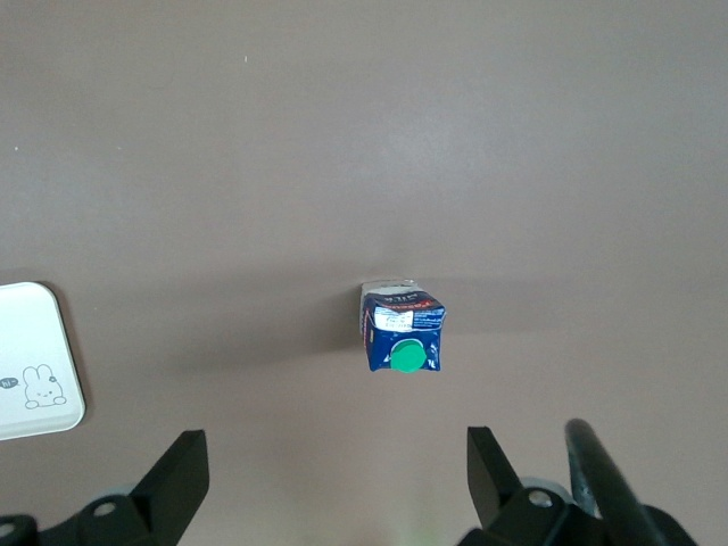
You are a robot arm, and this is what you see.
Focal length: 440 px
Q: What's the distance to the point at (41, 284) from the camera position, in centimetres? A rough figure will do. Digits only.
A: 61
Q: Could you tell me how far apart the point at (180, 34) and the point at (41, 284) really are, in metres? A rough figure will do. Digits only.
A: 0.39
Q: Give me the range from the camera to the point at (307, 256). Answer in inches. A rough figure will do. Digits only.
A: 24
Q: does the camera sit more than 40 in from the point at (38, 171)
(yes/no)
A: no
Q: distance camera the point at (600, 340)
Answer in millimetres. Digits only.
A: 630
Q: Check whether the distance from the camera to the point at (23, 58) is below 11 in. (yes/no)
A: no
